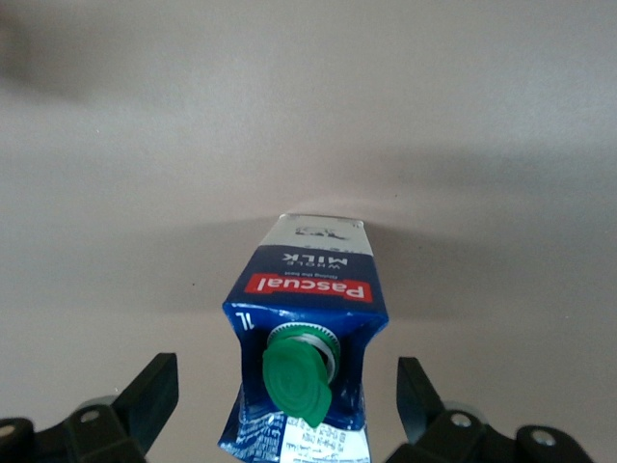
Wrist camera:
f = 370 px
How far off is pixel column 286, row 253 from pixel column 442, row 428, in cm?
It's about 13.7 centimeters.
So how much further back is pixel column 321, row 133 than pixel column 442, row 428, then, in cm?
Estimated 21.7 centimeters.
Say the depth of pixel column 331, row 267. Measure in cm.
Its depth is about 20.3 centimeters.
